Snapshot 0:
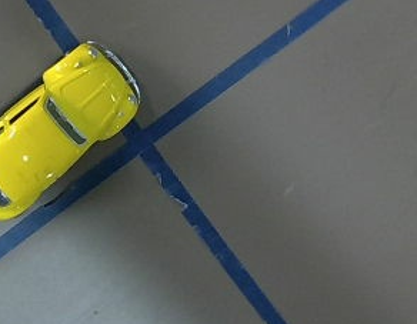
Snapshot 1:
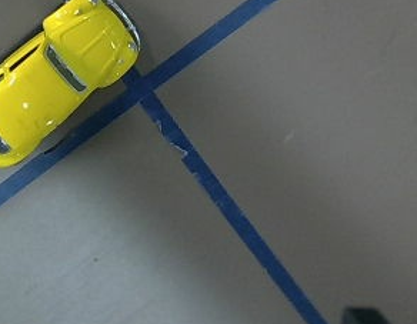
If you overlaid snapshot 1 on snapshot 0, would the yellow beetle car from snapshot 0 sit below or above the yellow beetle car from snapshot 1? below
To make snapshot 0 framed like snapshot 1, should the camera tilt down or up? down
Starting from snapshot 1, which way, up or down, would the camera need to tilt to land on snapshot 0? up
